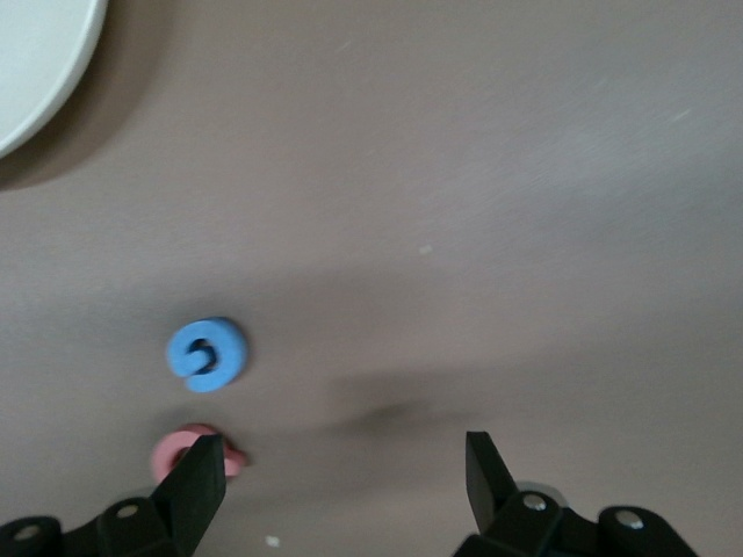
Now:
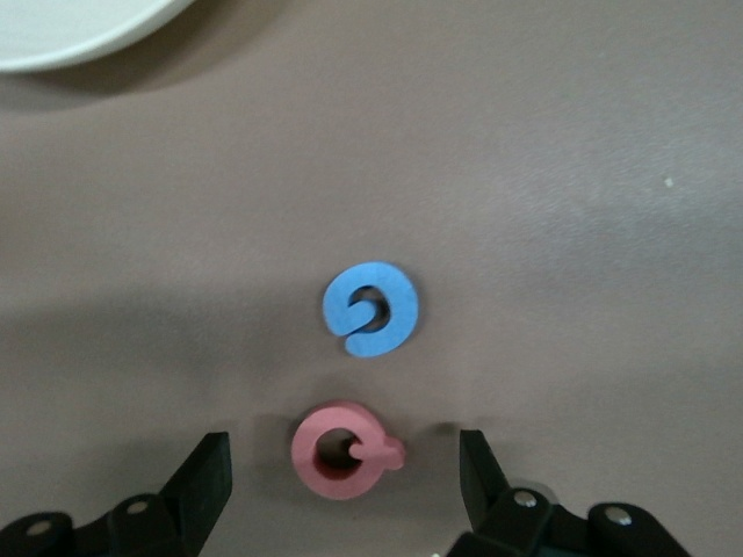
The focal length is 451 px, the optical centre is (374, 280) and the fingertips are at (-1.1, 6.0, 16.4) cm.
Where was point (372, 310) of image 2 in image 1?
[206, 356]
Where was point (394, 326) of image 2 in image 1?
[223, 368]
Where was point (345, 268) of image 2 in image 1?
[186, 324]
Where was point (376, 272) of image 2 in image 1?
[206, 327]
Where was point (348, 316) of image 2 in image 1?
[186, 362]
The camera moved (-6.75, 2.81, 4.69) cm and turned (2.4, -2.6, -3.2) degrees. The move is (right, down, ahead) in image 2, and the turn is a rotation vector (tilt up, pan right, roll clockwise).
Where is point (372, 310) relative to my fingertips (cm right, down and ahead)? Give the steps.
Same point in image 1: (206, 356)
Lens distortion: small
Without the rotation = (206, 356) rotated by (-2.4, 2.6, 3.2) degrees = (223, 365)
Parallax in x = 223 - 372 = -149 px
Pixels from centre = 223 - 374 = -151 px
Depth = (focal length * move right - pixels from centre * move ahead) / parallax = (451 * (-6.75) - (-151) * 4.69) / (-149) = (-3044.25 - (-708.19)) / (-149) = -2336.06 / (-149) = 15.7 cm
Right of the camera = (x - centre x) * depth / focal length = (372 - 374) * 15.7 / 451 = -0.1 cm
Down from the camera = (y - centre y) * depth / focal length = (310 - 280) * 15.7 / 451 = 1.0 cm
Offset = (right, down, depth) - fingertips = (-0.1, 1.0, 15.7) - (-1.1, 6.0, 16.4) = (1.0, -5.0, -0.7) cm
Would the fingertips close on that exact spot? no
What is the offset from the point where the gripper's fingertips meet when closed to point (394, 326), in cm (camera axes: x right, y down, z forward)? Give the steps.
Same point in image 1: (223, 368)
Lens distortion: small
Without the rotation = (223, 368) rotated by (-2.4, 2.6, 3.2) degrees = (239, 378)
Parallax in x = 239 - 394 = -155 px
Pixels from centre = 239 - 374 = -135 px
Depth = (focal length * move right - pixels from centre * move ahead) / parallax = (451 * (-6.75) - (-135) * 4.69) / (-155) = (-3044.25 - (-633.15)) / (-155) = -2411.1 / (-155) = 15.6 cm
Right of the camera = (x - centre x) * depth / focal length = (394 - 374) * 15.6 / 451 = 0.7 cm
Down from the camera = (y - centre y) * depth / focal length = (326 - 280) * 15.6 / 451 = 1.6 cm
Offset = (right, down, depth) - fingertips = (0.7, 1.6, 15.6) - (-1.1, 6.0, 16.4) = (1.8, -4.4, -0.8) cm
Would the fingertips close on that exact spot? no
